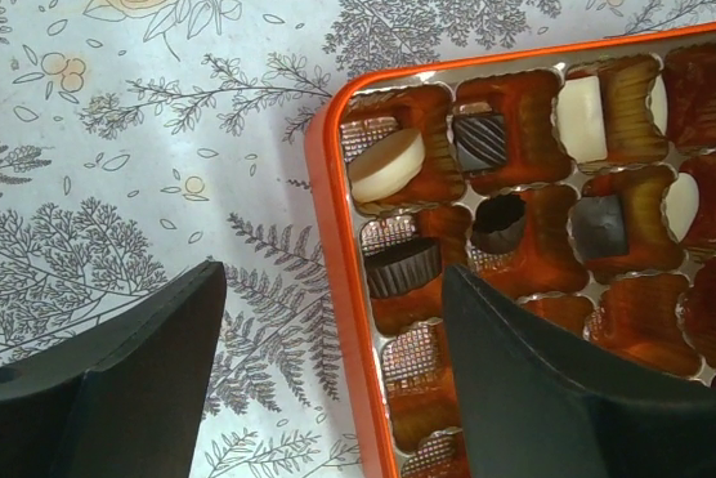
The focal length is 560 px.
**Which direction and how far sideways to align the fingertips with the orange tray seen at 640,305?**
right by 13.3 centimetres

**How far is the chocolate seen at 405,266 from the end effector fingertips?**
7.7 centimetres

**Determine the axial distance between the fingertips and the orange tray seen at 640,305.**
3.9 centimetres

